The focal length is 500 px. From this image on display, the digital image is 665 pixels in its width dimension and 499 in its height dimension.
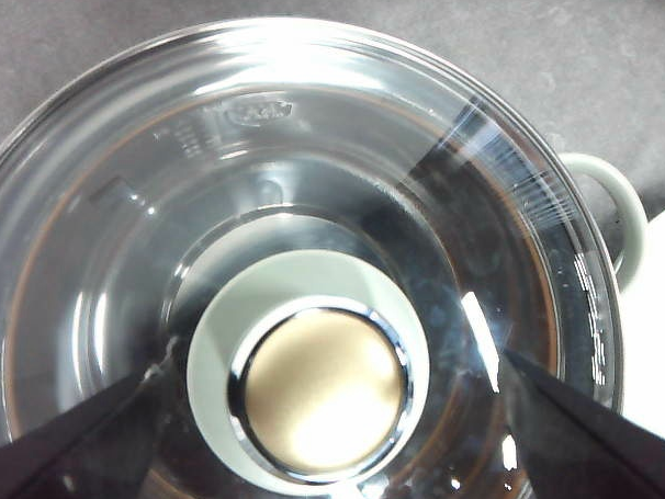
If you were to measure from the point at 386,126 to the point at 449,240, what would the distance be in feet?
0.266

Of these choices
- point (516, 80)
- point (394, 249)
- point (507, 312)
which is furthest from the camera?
point (516, 80)

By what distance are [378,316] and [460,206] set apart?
0.384 ft

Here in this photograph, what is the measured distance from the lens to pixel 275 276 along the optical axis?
136 millimetres

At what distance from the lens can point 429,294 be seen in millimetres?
277

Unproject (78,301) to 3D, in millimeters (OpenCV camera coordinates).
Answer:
(-102, 21, 204)

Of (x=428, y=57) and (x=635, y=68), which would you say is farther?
(x=635, y=68)

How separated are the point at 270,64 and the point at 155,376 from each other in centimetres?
12.0

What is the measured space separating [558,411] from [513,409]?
0.021 m

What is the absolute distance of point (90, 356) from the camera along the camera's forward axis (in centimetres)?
21.9

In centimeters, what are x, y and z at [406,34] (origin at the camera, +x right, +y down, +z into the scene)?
(5.0, -14.4, 33.4)

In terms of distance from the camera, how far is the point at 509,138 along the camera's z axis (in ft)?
0.626

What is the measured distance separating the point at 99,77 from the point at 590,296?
19.6 centimetres

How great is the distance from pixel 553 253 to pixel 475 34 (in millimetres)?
204

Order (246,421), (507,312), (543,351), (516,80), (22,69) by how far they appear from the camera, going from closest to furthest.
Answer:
(246,421), (543,351), (507,312), (22,69), (516,80)

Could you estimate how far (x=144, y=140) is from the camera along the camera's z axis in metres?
0.178

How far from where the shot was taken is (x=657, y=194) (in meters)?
0.351

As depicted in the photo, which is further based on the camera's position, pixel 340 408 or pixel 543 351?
pixel 543 351

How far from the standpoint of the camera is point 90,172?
177 mm

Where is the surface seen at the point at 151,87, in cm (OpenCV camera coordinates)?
(-6.1, -5.5, 17.0)

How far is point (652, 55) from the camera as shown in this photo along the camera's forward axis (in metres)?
0.356

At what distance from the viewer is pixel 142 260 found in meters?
0.230

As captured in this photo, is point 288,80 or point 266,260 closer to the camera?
point 266,260
